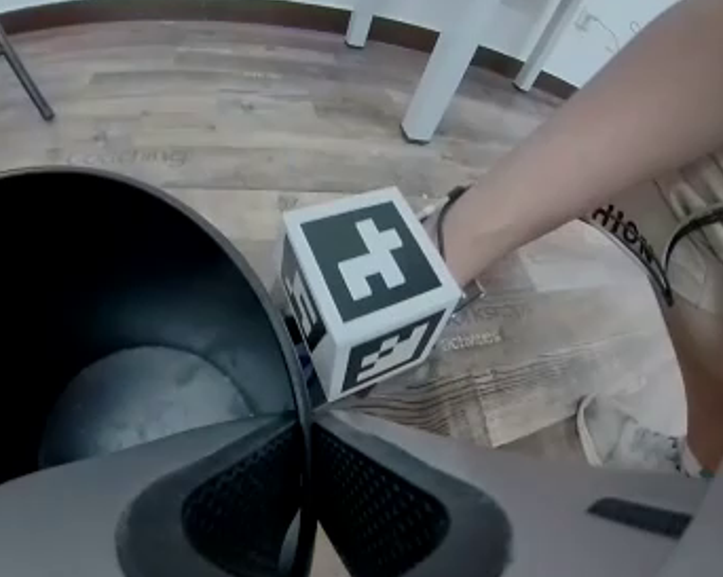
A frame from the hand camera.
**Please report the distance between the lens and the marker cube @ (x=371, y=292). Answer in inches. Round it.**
That's 5 in.

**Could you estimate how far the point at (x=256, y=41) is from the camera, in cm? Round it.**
I'd say 72 cm.

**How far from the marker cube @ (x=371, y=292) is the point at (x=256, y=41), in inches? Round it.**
approx 38 in

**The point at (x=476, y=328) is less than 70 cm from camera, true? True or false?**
True

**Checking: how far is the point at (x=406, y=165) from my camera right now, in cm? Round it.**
Somewhere near 60 cm.

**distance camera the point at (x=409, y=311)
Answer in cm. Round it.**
Roughly 14 cm from the viewpoint.

